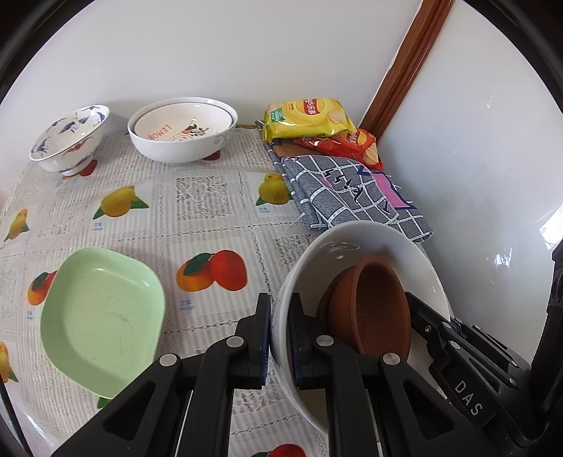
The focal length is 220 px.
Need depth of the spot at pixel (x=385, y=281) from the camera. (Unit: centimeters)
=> Maybe 12.4 centimeters.
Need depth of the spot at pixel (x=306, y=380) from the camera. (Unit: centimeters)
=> Maybe 6.5 centimeters.
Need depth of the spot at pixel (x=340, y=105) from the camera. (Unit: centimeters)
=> Maybe 37.7 centimeters.
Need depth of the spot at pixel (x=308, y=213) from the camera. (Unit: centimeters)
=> Maybe 30.4 centimeters.
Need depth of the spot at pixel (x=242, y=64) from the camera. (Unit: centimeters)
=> Maybe 33.5 centimeters.
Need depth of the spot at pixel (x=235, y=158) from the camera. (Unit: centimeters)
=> Maybe 36.5 centimeters.
